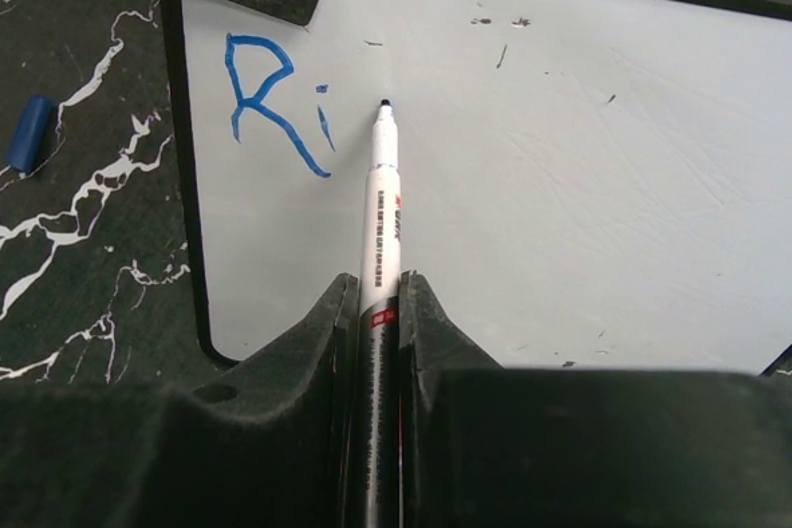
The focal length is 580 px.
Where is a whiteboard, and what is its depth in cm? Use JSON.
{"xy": [674, 158], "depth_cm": 20.8}
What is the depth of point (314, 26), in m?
0.170
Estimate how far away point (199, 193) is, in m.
0.212
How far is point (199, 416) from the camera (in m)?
0.041
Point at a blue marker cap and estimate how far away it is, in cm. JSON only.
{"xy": [35, 113], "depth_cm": 30.5}
